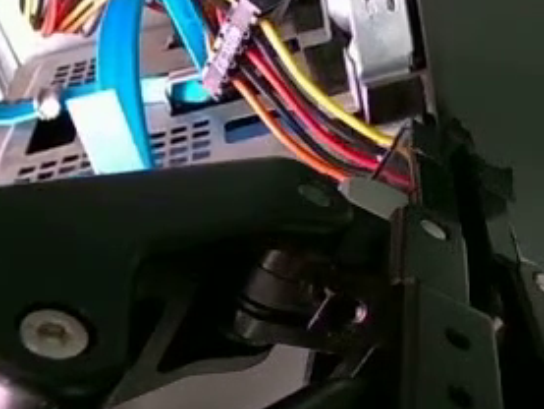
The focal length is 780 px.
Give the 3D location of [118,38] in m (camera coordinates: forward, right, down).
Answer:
(0.149, -0.028, -0.030)

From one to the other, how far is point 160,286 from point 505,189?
7.9 centimetres

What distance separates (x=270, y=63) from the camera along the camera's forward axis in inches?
6.09

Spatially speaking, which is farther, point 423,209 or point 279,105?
point 279,105

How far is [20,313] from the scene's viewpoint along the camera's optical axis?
74 mm

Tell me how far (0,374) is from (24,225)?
20mm

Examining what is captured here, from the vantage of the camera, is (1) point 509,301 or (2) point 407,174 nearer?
(1) point 509,301

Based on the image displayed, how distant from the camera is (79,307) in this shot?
3.03 inches

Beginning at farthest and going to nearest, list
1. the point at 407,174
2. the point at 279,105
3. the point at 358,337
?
the point at 279,105, the point at 407,174, the point at 358,337

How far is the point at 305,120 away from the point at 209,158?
0.063 metres

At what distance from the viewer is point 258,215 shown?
10.3 cm

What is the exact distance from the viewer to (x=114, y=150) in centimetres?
13.0

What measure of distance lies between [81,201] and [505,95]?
4.06 inches

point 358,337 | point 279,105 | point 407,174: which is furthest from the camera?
point 279,105

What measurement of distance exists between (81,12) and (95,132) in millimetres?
137

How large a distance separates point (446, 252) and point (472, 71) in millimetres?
60

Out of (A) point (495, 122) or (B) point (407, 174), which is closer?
(B) point (407, 174)

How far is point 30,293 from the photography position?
7.6 centimetres

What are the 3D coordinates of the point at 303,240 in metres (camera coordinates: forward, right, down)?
(0.107, 0.005, 0.005)

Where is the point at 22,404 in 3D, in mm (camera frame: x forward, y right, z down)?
(68, -21, 17)

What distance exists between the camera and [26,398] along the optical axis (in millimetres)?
68

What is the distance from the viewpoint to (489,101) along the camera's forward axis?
0.162 meters

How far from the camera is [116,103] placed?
12.7 cm
